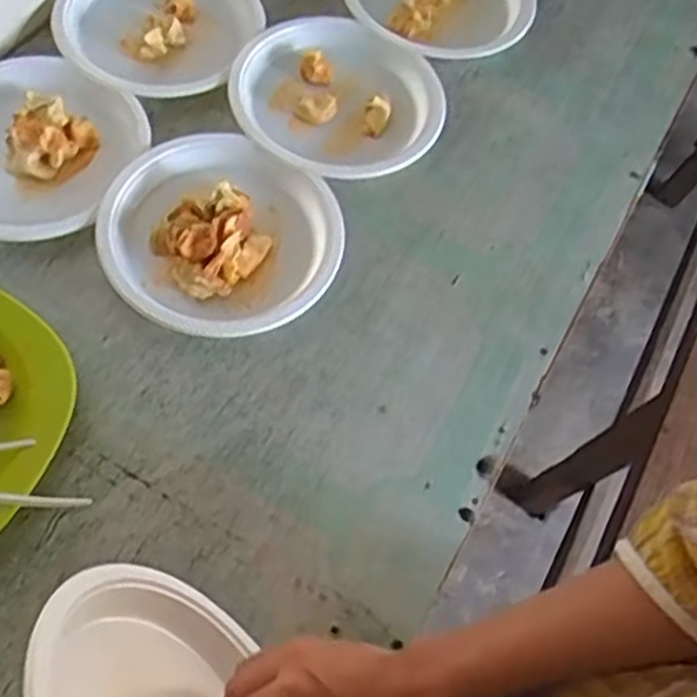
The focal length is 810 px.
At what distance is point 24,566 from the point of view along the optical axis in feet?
1.834

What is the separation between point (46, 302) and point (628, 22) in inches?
28.09

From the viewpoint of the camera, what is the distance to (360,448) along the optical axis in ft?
2.047

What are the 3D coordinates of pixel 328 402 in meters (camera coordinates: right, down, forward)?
(-0.016, 0.043, 0.643)

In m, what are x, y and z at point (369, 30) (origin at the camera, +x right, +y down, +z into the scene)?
(0.022, -0.327, 0.819)

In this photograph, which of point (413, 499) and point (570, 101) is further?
point (570, 101)

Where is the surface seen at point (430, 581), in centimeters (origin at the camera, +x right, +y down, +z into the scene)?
(5.8, 16.7, 59.4)

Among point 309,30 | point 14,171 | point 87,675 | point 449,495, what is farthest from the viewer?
point 309,30

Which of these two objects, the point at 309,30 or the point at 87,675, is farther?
the point at 309,30

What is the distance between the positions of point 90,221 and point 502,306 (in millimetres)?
361

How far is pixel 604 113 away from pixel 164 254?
46.5cm

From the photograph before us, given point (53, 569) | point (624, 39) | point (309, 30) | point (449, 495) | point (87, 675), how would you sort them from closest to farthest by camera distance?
point (87, 675) → point (53, 569) → point (449, 495) → point (309, 30) → point (624, 39)

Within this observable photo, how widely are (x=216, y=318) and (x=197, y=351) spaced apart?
0.101 feet

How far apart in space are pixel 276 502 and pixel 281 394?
0.292 feet

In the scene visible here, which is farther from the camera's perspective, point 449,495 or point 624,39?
point 624,39

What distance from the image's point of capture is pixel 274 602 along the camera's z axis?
0.569m

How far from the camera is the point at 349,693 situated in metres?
0.464

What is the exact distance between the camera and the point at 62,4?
2.573ft

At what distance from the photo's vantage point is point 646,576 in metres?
0.433

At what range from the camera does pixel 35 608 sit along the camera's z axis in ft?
1.807

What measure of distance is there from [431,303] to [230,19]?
15.83 inches

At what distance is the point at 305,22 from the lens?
82.2 cm

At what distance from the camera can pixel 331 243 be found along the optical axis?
69.0 cm
